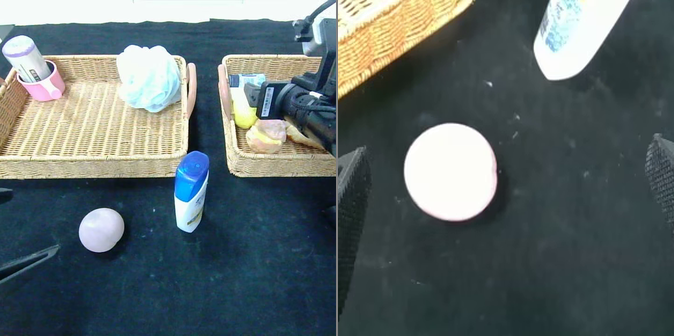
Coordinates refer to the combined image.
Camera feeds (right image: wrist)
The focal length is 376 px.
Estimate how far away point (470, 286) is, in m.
0.268
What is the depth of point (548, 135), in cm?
30.9
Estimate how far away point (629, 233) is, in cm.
29.1
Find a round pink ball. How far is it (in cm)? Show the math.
Pixel: (449, 170)
Opposite edges: (451, 123), (451, 220)
Apparent size = 220 - 123 = 97 px
Actual size ~ 6.7 cm
Depth = focal length * actual size / apparent size = 376 * 6.7 / 97 = 26.0 cm
